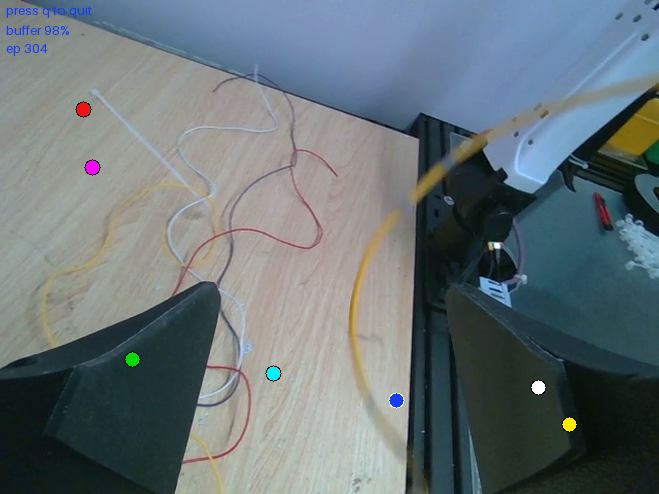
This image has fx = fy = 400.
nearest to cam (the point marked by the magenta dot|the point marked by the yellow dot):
The point marked by the yellow dot
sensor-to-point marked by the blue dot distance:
393mm
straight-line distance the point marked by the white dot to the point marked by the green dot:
85mm
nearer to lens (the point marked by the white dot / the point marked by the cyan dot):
The point marked by the white dot
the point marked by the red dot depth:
513mm
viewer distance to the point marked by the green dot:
86mm
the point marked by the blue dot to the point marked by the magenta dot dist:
425mm
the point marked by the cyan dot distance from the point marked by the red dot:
419mm
